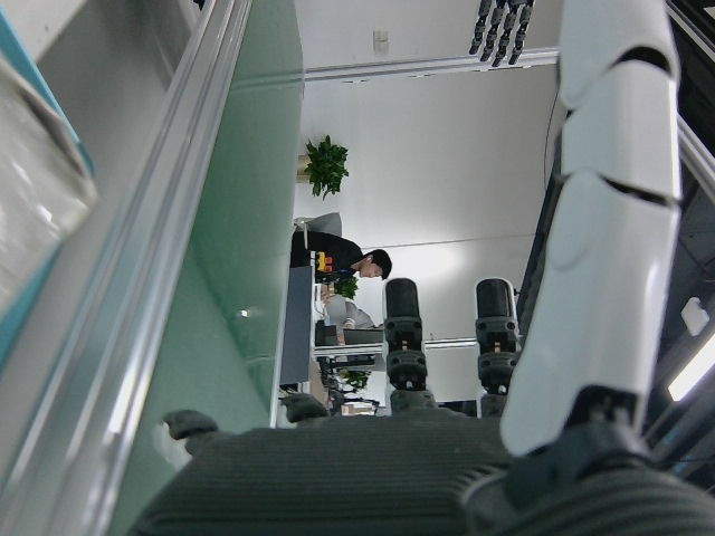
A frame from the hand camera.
So how far away from us is the spot at pixel [248, 508] in this picture (m)?
Answer:
0.074
Report the depth value at the spot at pixel [387, 482]. In m, please.
Answer:
0.077
What's the spatial distance between the spot at pixel [303, 433] and the spot at pixel [578, 331] (m)?
Answer:
0.048
Calculate the distance from the spot at pixel [546, 290] to the spot at pixel [387, 482]. In m, please.
Answer:
0.039
Tell me the distance from the viewpoint to the spot at pixel [578, 331]. In m, please.
Answer:
0.074
